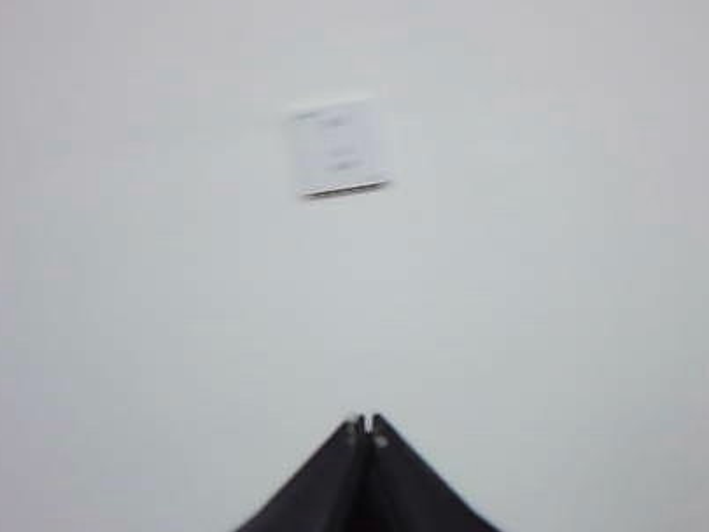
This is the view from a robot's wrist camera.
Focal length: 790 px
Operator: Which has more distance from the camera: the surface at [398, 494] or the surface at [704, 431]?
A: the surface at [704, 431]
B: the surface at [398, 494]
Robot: A
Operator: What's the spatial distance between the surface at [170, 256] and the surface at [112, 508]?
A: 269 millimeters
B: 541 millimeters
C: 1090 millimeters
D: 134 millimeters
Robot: A
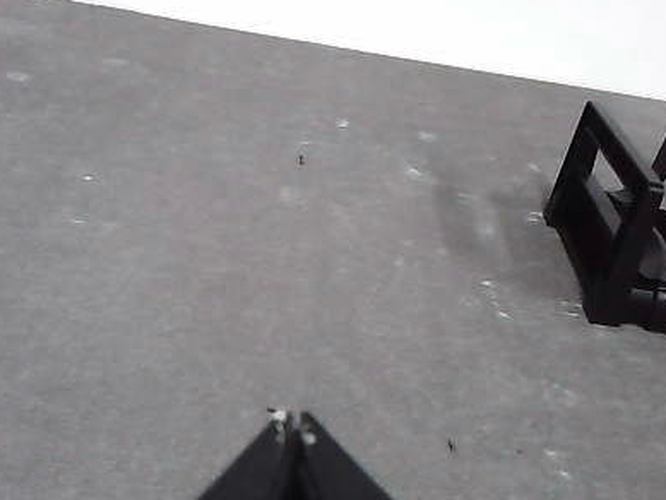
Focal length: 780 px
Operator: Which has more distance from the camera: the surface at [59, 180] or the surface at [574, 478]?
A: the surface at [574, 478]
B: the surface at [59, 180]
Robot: B
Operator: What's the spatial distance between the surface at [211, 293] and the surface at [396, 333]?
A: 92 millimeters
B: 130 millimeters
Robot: A
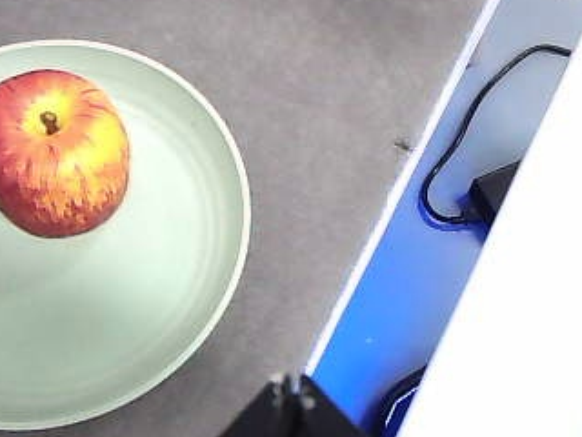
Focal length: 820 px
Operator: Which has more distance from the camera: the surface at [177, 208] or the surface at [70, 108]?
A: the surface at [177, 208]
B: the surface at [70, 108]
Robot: A
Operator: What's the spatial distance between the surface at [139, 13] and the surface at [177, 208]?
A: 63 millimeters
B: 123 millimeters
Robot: B
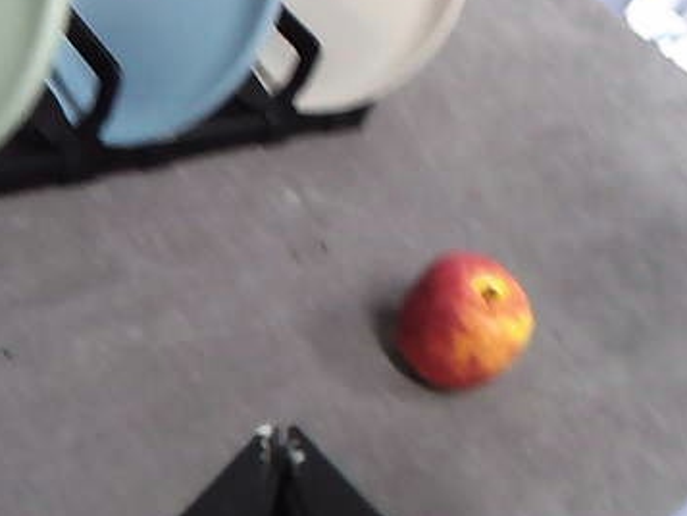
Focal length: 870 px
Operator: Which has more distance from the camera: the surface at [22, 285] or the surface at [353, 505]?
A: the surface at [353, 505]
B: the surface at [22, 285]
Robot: B
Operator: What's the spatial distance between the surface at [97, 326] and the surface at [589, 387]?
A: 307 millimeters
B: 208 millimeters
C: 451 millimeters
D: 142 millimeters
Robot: A
